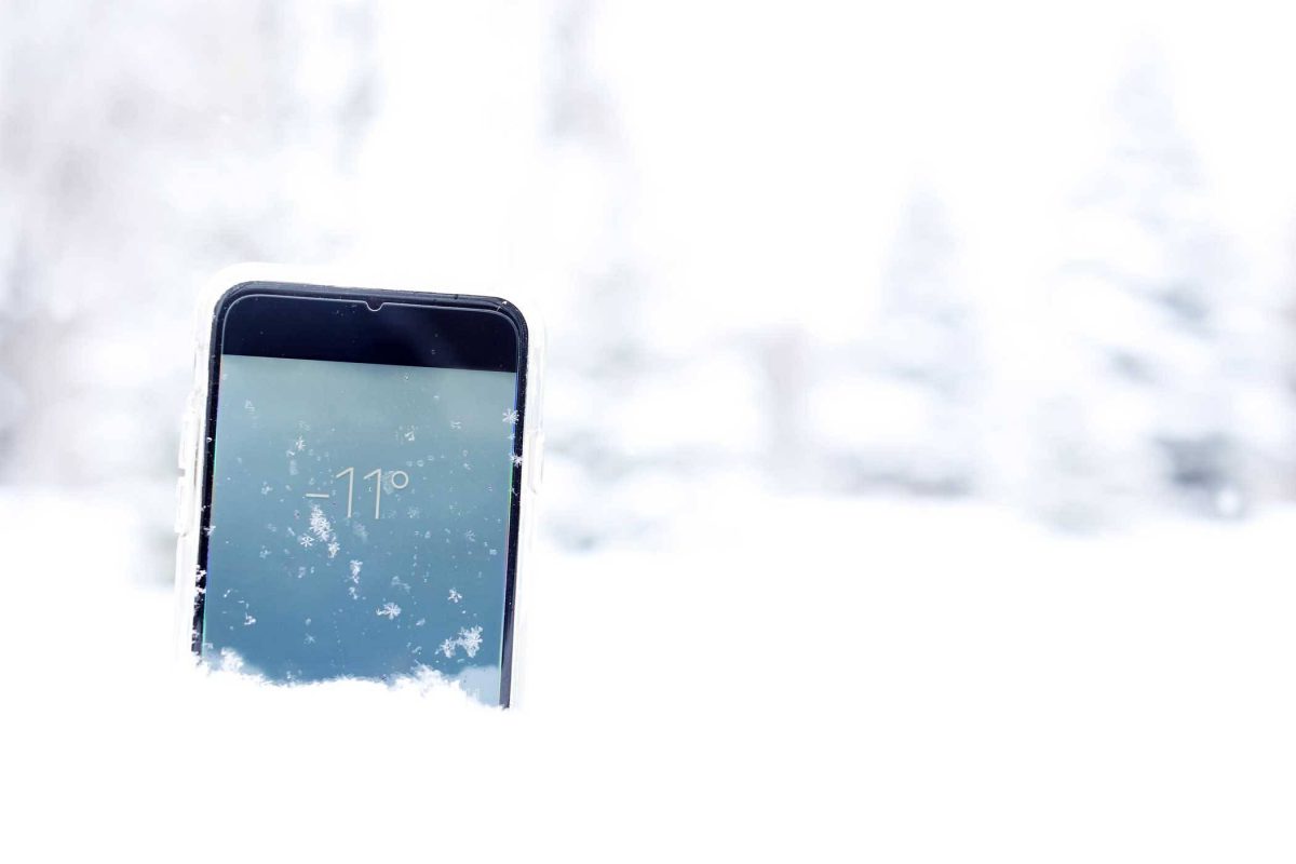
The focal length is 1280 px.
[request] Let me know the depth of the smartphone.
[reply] about 30.0 cm
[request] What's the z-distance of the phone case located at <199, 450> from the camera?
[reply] about 29.5 cm
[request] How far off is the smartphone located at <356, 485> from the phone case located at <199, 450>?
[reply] about 3.7 cm
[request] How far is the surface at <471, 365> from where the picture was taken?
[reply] about 30.4 cm
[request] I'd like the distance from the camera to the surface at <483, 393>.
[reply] about 30.5 cm
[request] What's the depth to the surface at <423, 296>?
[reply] about 30.3 cm
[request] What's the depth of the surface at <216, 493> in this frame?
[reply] about 29.5 cm
